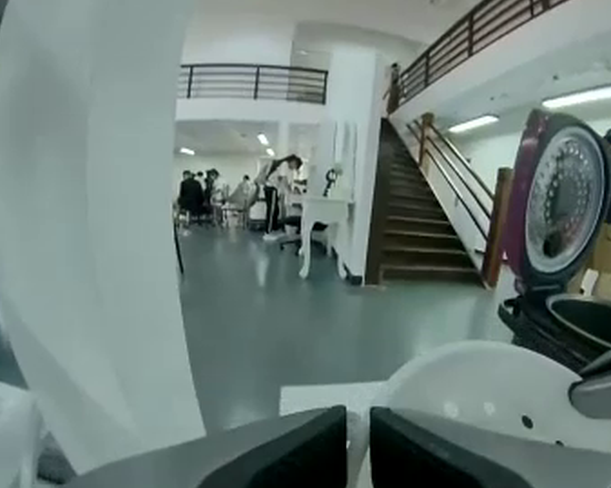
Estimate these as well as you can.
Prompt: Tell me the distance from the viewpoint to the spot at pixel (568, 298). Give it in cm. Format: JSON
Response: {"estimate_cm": 30.4}

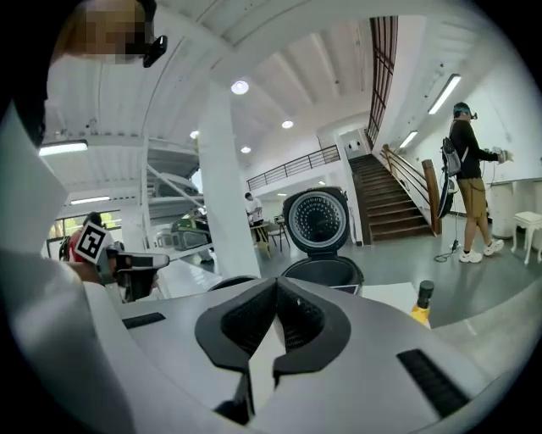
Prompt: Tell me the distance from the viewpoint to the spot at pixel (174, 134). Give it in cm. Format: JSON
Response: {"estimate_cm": 151.6}

